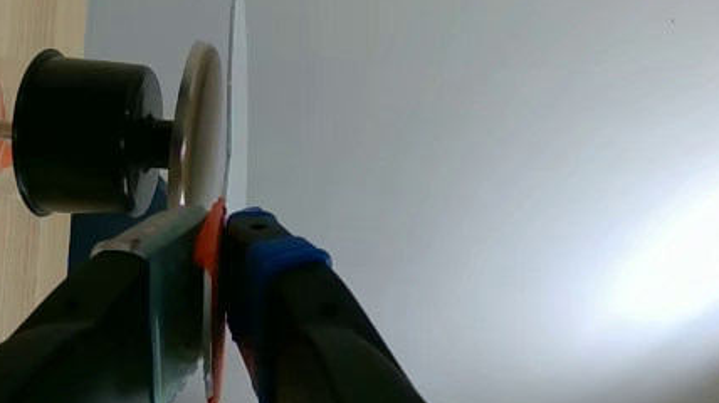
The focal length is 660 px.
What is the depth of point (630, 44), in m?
1.166
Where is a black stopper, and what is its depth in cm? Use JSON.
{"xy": [91, 138], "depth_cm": 13.9}
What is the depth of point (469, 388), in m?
2.405
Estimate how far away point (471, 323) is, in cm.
200.8
